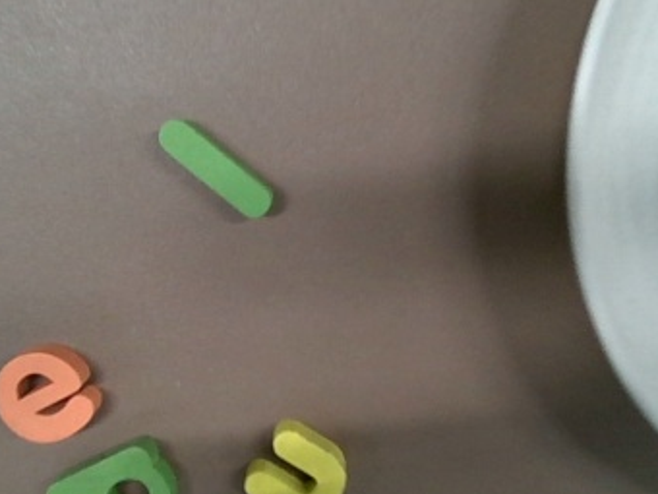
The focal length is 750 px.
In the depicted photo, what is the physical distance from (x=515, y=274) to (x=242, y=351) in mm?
75

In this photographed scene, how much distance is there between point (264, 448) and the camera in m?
0.205

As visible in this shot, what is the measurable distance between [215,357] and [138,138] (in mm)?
61

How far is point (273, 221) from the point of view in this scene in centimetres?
19.4

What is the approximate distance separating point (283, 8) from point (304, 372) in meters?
0.093

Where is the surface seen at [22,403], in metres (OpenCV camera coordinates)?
(-0.081, 0.042, 0.194)

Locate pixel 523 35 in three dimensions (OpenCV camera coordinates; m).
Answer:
(0.047, -0.051, 0.186)

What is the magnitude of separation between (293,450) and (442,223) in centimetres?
7.2

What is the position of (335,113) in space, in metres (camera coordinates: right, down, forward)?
(0.002, -0.033, 0.189)

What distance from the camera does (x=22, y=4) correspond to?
0.606 feet

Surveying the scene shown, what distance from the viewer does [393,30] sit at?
0.609ft

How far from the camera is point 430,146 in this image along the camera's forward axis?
19.0cm

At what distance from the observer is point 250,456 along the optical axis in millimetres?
205

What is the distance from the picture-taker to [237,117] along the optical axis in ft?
0.621

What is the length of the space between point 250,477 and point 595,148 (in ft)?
0.393

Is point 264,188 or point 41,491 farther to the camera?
point 41,491

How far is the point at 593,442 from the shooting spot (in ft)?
0.670

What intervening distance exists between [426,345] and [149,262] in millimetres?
76

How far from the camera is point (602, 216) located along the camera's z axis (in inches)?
6.90

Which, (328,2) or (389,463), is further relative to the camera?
(389,463)
